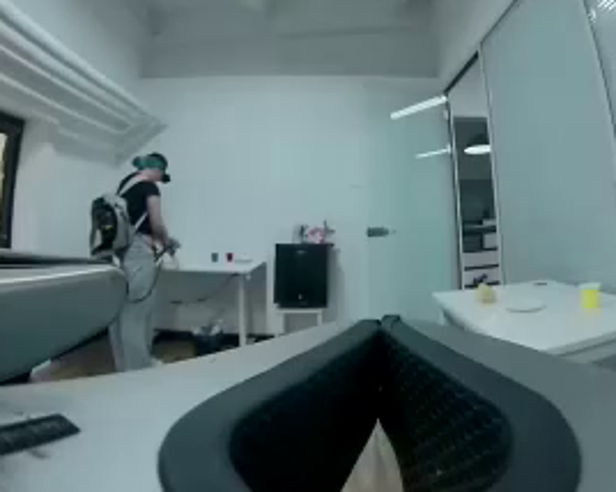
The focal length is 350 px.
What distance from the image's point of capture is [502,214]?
6.698 ft

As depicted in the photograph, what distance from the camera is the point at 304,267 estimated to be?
2.770 m

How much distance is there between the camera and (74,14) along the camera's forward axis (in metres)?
2.160

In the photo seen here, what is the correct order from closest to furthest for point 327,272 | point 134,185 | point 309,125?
1. point 134,185
2. point 327,272
3. point 309,125

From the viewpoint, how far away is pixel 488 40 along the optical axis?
6.160 ft

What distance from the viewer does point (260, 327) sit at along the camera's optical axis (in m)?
3.201

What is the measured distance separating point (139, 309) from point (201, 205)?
3.592ft

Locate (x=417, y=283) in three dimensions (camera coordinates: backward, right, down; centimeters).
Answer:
(-294.8, 91.8, 35.2)

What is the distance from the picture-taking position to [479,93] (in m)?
2.653

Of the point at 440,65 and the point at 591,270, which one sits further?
the point at 440,65

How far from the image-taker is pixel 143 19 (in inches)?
119.81

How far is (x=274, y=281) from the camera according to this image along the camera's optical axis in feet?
9.144

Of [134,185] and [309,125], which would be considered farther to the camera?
[309,125]

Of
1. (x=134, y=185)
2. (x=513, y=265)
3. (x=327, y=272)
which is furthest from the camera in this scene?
(x=327, y=272)

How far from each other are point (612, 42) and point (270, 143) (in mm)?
2725

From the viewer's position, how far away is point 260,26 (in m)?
3.144

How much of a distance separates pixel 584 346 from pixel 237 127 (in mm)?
3054

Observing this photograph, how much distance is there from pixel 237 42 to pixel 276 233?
1.976 meters

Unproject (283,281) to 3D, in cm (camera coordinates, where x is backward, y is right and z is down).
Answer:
(-278.0, -18.6, 27.4)

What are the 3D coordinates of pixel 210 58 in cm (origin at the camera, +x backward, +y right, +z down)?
(-317.2, -106.4, -181.5)

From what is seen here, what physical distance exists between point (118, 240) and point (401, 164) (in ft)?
7.430

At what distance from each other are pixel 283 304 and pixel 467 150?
2.153 metres

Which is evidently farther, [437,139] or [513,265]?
[437,139]
